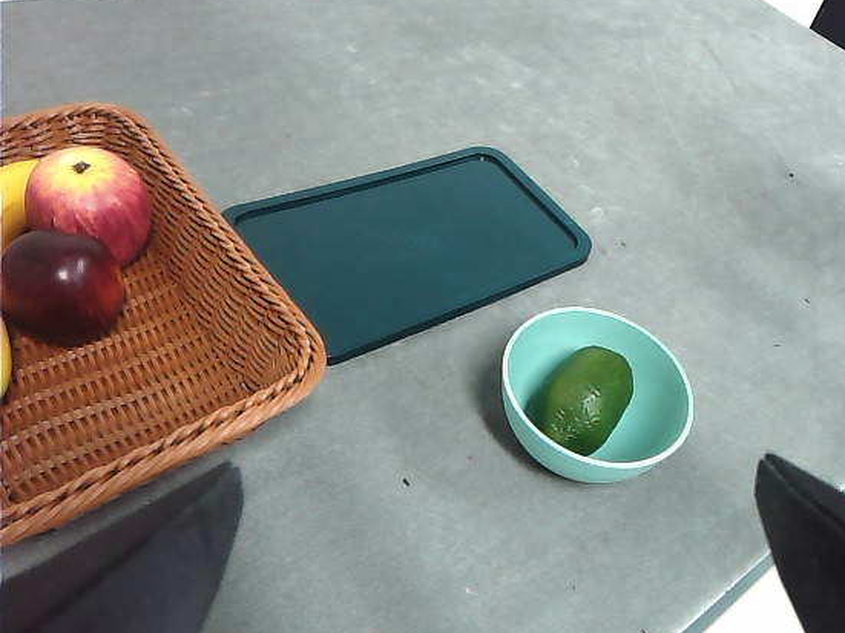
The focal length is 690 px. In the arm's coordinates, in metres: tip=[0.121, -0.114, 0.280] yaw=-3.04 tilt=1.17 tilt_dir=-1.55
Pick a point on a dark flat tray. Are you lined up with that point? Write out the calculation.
Dark flat tray: pixel (407, 249)
Where the gripper would land if it went straight down: below the image
Gap right in the image ≈ -0.034 m
Gap up in the image ≈ 0.360 m
Image right, in the arm's axes = (cos(yaw), sin(yaw)) = (cos(-3.04), sin(-3.04)) = (-0.995, -0.101)
Image up, in the arm's axes = (-sin(yaw), cos(yaw)) = (0.101, -0.995)
Move = gap right · image right + gap up · image up = -0.034 · (-0.995, -0.101) + 0.360 · (0.101, -0.995) = (0.070, -0.355) m
New position = tip + move = (0.121, -0.114) + (0.070, -0.355) = (0.191, -0.469) m
Distance to move = √(0.070² + (-0.355)²) = 0.362 m
Lined up (within 0.02 m)? 0.362 ≥ 0.02, so no
